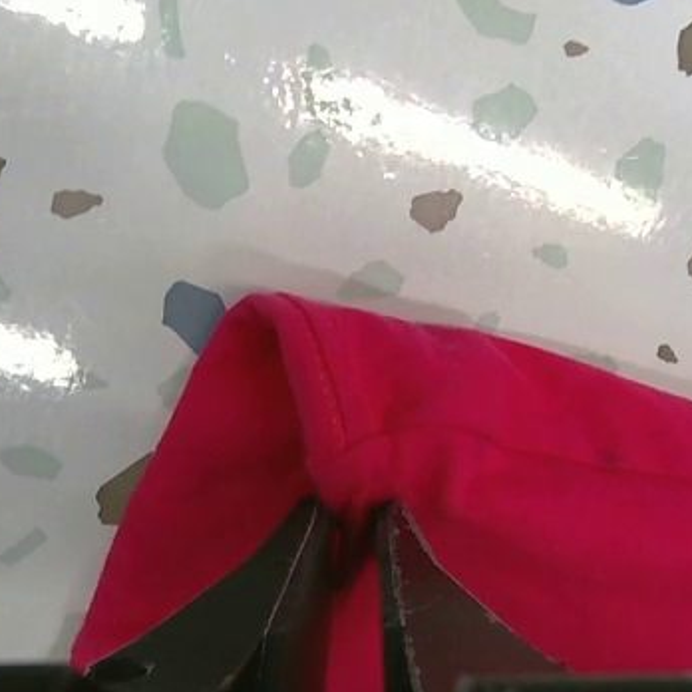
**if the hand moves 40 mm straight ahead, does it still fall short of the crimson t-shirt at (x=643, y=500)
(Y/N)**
N.

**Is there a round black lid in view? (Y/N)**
N.

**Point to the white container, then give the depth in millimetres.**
I don't see a white container.

